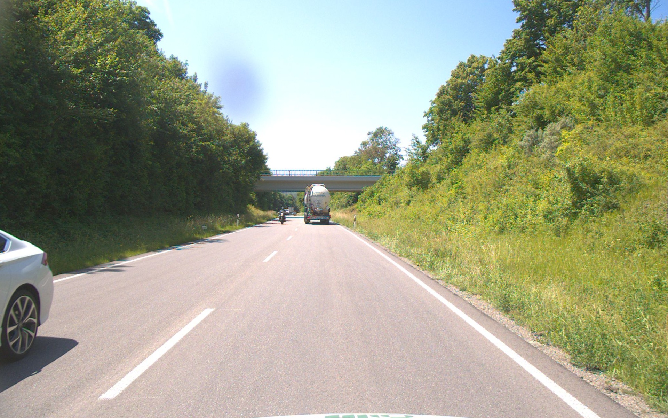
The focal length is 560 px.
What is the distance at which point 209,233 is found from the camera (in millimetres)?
32549

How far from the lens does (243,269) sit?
1429cm

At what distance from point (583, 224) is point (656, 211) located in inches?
129

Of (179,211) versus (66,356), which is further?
(179,211)

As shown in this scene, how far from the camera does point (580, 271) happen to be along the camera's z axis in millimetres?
14178

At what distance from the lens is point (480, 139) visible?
163ft

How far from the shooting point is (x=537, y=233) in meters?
19.3

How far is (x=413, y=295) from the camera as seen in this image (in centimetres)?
1007

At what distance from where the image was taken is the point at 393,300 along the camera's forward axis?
9514 millimetres

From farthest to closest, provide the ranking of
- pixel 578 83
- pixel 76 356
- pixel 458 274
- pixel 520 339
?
pixel 578 83, pixel 458 274, pixel 520 339, pixel 76 356

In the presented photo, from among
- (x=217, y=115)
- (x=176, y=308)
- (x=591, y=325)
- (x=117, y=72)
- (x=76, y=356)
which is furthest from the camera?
(x=217, y=115)

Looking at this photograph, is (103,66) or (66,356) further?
(103,66)

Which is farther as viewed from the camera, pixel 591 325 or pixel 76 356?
pixel 591 325

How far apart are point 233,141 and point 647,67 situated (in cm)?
4343

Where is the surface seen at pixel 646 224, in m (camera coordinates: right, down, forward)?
(7.36, 0.43, 13.48)

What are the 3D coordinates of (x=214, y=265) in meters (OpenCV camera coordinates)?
(-3.38, 1.54, 15.15)

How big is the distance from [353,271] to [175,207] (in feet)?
99.6

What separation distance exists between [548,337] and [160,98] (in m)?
31.0

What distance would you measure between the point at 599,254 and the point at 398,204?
4299 cm

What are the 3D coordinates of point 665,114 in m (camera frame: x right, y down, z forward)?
(13.63, -3.62, 23.52)

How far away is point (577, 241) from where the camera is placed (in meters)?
16.4

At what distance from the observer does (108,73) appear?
24014 millimetres

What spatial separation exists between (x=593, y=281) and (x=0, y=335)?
11965 millimetres
